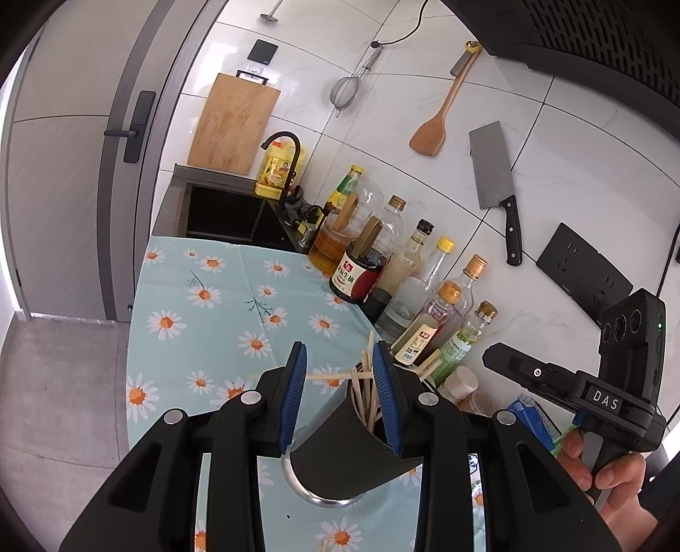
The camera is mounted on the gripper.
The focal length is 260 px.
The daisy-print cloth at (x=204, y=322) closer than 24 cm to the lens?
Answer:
nope
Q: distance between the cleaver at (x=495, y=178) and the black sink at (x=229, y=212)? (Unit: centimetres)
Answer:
88 cm
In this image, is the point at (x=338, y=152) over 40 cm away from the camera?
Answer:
yep
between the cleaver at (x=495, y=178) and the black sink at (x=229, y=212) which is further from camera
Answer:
the black sink
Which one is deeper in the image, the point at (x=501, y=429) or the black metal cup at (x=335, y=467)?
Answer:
the black metal cup at (x=335, y=467)
